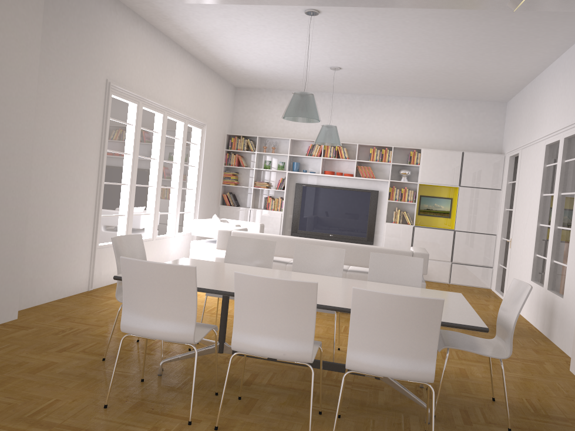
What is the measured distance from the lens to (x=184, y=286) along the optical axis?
9.84ft

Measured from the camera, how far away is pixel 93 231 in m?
6.18

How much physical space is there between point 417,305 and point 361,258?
3.58m

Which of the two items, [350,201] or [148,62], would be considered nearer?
[148,62]

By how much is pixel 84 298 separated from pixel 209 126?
15.2ft

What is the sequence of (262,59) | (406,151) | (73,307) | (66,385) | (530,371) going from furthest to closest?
(406,151) > (262,59) > (73,307) > (530,371) > (66,385)

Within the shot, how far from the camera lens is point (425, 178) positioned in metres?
9.80

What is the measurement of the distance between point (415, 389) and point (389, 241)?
611 centimetres

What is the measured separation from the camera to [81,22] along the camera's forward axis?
5.52m

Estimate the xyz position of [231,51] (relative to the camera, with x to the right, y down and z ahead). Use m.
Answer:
(-0.88, -2.55, 8.04)

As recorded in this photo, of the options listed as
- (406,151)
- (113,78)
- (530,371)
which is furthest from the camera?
(406,151)

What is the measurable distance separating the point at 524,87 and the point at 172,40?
5.69m

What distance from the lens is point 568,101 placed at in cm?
623

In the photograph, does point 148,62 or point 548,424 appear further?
point 148,62

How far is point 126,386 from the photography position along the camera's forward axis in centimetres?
349

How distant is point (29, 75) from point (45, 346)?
2.35 m

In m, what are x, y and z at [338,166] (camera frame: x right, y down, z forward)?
(1.01, -0.98, 10.42)

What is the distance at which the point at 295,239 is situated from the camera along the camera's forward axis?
643cm

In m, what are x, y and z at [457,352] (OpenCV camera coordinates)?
(1.67, 1.34, 5.16)

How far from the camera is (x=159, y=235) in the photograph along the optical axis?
810 centimetres

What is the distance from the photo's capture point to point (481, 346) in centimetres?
363

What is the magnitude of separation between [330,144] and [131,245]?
5095 mm
